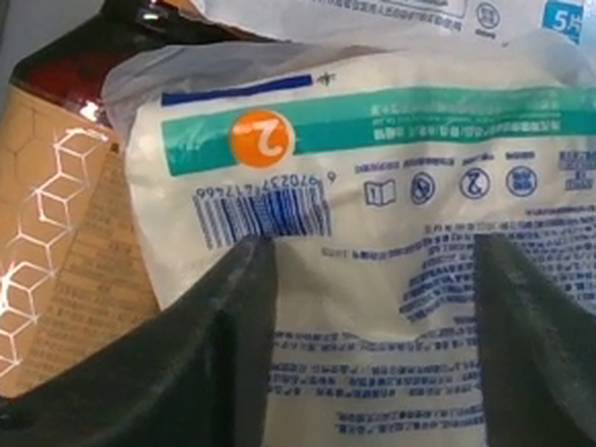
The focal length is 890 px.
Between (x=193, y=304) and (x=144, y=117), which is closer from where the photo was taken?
(x=193, y=304)

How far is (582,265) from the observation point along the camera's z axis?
152 mm

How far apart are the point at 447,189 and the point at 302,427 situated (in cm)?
4.6

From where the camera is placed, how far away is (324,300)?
146 mm

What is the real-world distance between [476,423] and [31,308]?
0.254ft

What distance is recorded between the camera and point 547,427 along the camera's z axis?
0.07 metres

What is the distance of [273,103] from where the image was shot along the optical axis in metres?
0.14

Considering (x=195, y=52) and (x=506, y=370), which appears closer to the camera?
(x=506, y=370)

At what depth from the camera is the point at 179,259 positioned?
150 mm

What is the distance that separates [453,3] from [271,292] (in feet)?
0.20

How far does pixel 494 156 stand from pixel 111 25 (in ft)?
0.24

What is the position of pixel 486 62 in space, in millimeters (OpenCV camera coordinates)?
(32, -27, 148)

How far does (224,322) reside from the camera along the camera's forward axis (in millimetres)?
104

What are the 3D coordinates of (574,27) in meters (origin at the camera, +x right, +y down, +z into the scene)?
(0.052, -0.037, 0.162)

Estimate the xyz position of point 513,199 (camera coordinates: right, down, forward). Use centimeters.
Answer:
(3.6, -0.4, 14.7)

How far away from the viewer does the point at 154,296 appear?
16.3 cm

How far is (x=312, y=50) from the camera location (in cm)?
14.4

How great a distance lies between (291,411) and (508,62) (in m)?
0.07

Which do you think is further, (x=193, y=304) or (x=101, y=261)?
(x=101, y=261)

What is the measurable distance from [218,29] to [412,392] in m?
0.07

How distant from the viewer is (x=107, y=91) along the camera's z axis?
151 mm
